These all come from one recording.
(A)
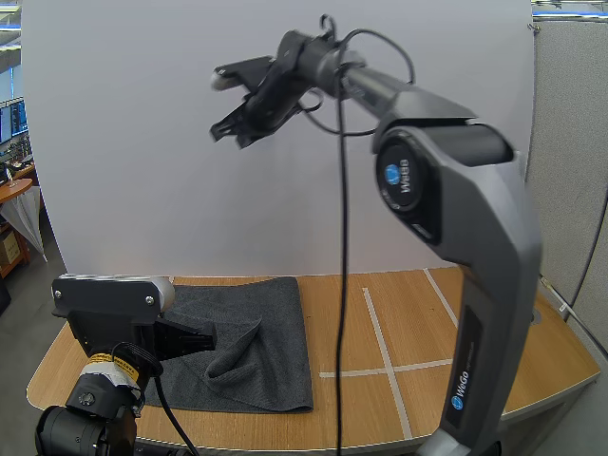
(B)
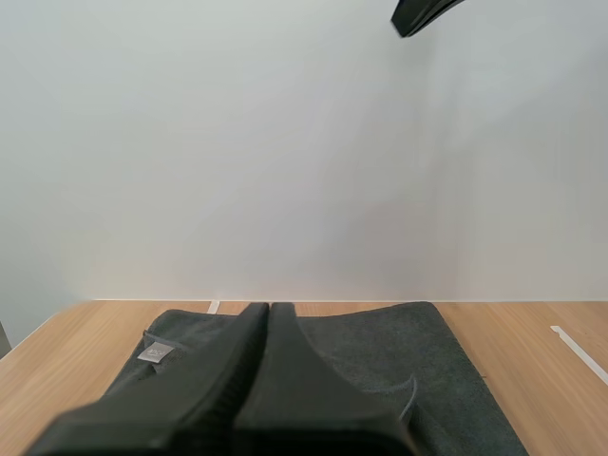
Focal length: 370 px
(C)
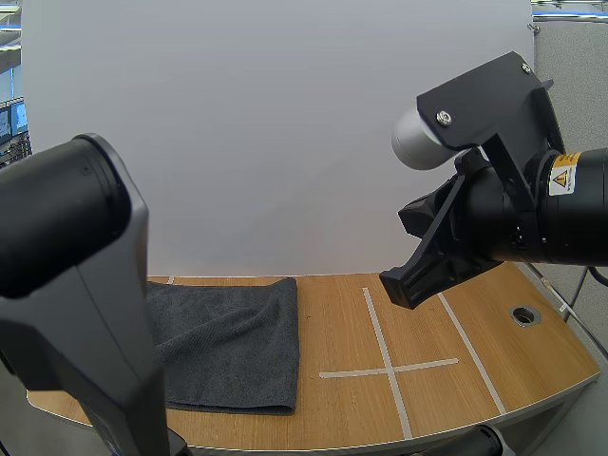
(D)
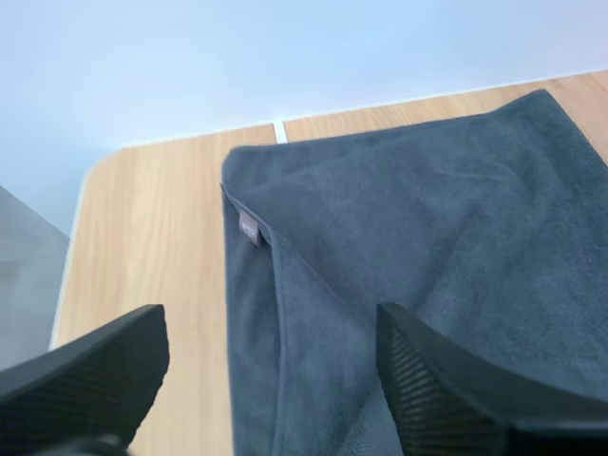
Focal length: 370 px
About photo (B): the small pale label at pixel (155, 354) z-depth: 41 cm
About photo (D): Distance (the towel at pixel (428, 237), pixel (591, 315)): 14 cm
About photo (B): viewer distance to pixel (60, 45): 40 cm
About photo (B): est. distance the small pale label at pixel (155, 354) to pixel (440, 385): 31 cm
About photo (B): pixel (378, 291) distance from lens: 52 cm
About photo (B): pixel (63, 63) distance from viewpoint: 41 cm
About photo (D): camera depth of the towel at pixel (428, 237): 33 cm
